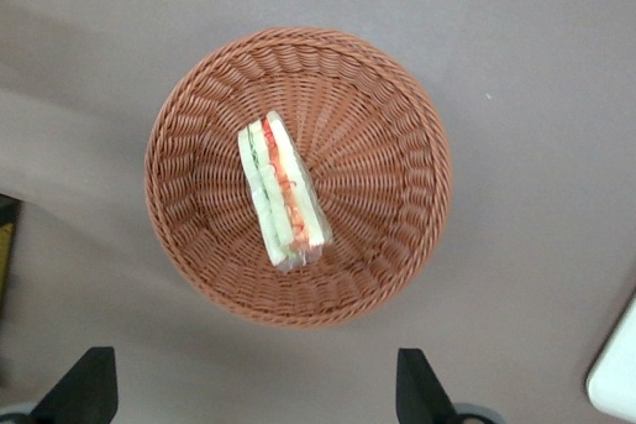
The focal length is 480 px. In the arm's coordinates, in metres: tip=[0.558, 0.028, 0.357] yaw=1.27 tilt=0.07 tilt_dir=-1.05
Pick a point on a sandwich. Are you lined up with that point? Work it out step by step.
Sandwich: at (283, 194)
Going straight down, the gripper lands at: (293, 199)
Offset right in the image ~ -0.009 m
Offset up in the image ~ 0.002 m
Image right, in the arm's axes = (cos(yaw), sin(yaw)) = (cos(1.27), sin(1.27)) = (0.296, 0.955)
Image up, in the arm's axes = (-sin(yaw), cos(yaw)) = (-0.955, 0.296)
Move = offset right * image right + offset up * image up = -0.009 * (0.296, 0.955) + 0.002 * (-0.955, 0.296) = (-0.005, -0.008) m
New position = tip + move = (0.558, 0.028) + (-0.005, -0.008) = (0.553, 0.020) m
Distance to move = sqrt((-0.005)**2 + (-0.008)**2) = 0.009 m
Lined up (within 0.02 m)? 0.009 < 0.02, so yes
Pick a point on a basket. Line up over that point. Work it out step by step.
Basket: at (392, 121)
Going straight down, the gripper lands at: (293, 199)
Offset right in the image ~ 0.096 m
Offset up in the image ~ 0.060 m
Image right, in the arm's axes = (cos(yaw), sin(yaw)) = (cos(1.27), sin(1.27)) = (0.296, 0.955)
Image up, in the arm's axes = (-sin(yaw), cos(yaw)) = (-0.955, 0.296)
Move = offset right * image right + offset up * image up = 0.096 * (0.296, 0.955) + 0.060 * (-0.955, 0.296) = (-0.029, 0.109) m
New position = tip + move = (0.558, 0.028) + (-0.029, 0.109) = (0.529, 0.137) m
Distance to move = sqrt((-0.029)**2 + 0.109**2) = 0.113 m
Lined up already (within 0.02 m)? 0.113 >= 0.02, so no
